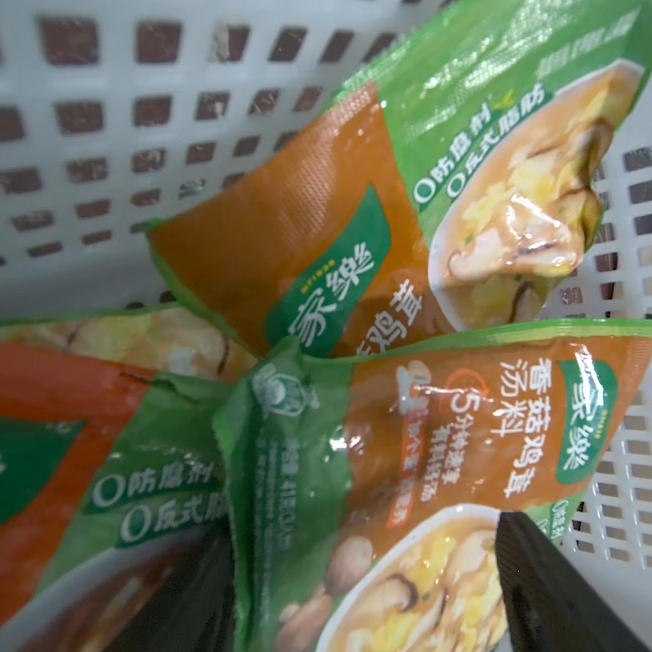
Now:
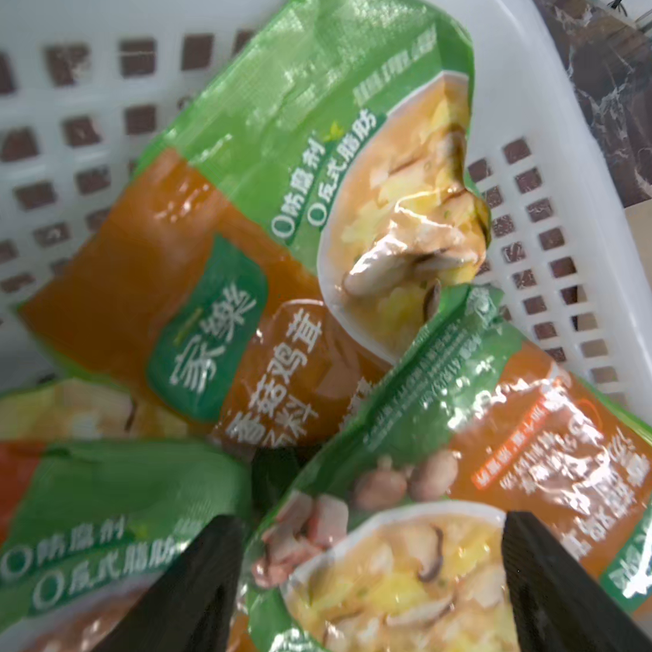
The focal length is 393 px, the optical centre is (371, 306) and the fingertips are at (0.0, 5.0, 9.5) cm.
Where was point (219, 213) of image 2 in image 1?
[381, 164]
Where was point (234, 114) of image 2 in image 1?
[434, 61]
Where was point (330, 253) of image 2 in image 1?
[448, 228]
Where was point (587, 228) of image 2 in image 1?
out of view
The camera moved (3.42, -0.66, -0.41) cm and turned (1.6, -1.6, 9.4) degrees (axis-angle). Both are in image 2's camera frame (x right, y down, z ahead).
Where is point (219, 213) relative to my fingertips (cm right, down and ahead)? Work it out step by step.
Same point in image 1: (381, 164)
Lens distortion: small
Without the rotation = (381, 164) rotated by (-1.6, 1.6, -9.4) degrees = (370, 176)
Shift in x = 370 - 219 = 151 px
Pixels from centre = 370 - 371 = -1 px
Depth = (focal length · move right - pixels from centre · move ahead) / shift = (393 · 3.42 - (-1) · (-0.41)) / 151 = (1344.06 - 0.41) / 151 = 1343.65 / 151 = 8.9 cm
Right of the camera = (x - centre x) · depth / focal length = (219 - 371) · 8.9 / 393 = -3.4 cm
Down from the camera = (y - centre y) · depth / focal length = (213 - 306) · 8.9 / 393 = -2.1 cm
Offset = (right, down, depth) - fingertips = (-3.4, -2.1, 8.9) - (0.0, 5.0, 9.5) = (-3.4, -7.1, -0.6) cm
Is that point where the fingertips would close? no
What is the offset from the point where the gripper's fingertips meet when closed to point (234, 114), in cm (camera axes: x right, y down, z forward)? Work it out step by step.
Same point in image 1: (434, 61)
Lens distortion: small
Without the rotation = (434, 61) rotated by (-1.6, 1.6, -9.4) degrees = (405, 67)
Shift in x = 405 - 234 = 171 px
Pixels from centre = 405 - 371 = 34 px
Depth = (focal length · move right - pixels from centre · move ahead) / shift = (393 · 3.42 - 34 · (-0.41)) / 171 = (1344.06 - (-13.94)) / 171 = 1358 / 171 = 7.9 cm
Right of the camera ≈ -2.7 cm
Down from the camera ≈ -3.6 cm
Offset = (right, down, depth) - fingertips = (-2.7, -3.6, 7.9) - (0.0, 5.0, 9.5) = (-2.7, -8.6, -1.6) cm
Is that point where the fingertips would close? no
